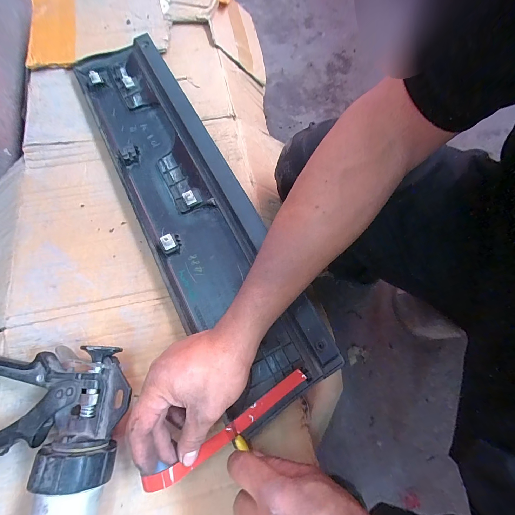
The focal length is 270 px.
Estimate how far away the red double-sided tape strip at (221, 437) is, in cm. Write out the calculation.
Opposite edges: (144, 491), (305, 377)
Real size ≈ 19.7 cm
Size in pixels = √((305 − 144)² + (491 − 377)²) = 197 px
Distance from the camera = focal length × real size / size in pixels = 270 × 19.7 / 197 = 27.0 cm
